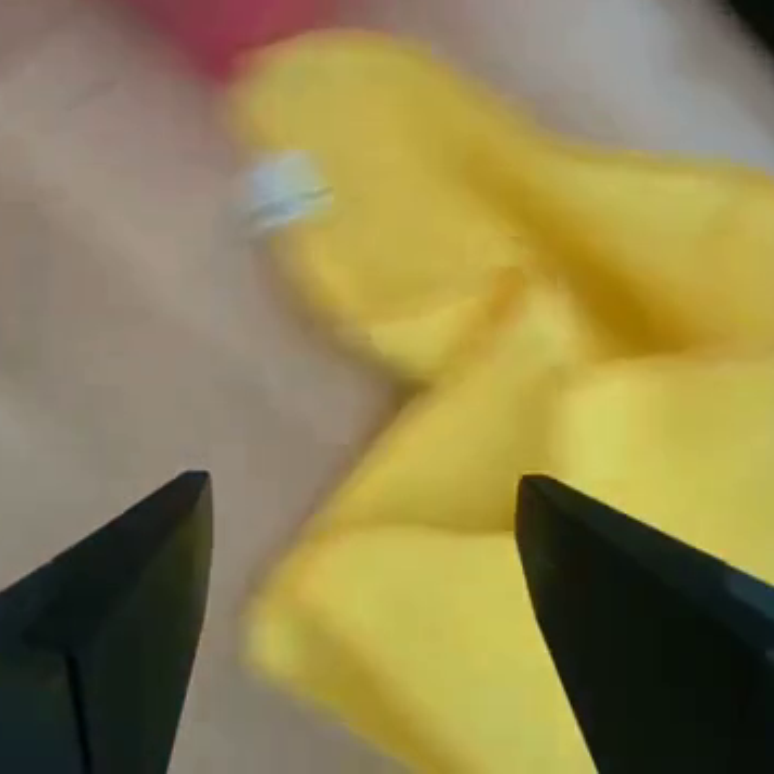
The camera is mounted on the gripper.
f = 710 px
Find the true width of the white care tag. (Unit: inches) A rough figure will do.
1
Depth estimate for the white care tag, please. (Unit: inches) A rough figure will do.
8
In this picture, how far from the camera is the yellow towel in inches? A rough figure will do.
8
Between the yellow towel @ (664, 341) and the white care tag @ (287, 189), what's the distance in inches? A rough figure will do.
5
